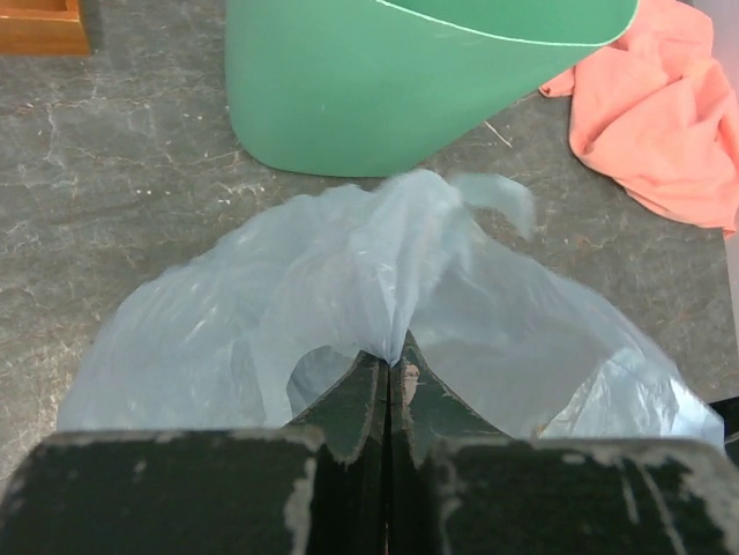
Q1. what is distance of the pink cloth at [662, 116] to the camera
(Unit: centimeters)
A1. About 55.9 cm

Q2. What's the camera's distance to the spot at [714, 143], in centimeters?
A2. About 61.8 cm

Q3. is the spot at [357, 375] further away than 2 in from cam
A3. Yes

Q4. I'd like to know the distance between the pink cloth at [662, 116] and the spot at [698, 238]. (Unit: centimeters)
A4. About 17.9 cm

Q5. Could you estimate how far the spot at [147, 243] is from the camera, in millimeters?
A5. About 403 mm

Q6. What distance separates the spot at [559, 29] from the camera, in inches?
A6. About 12.0 in

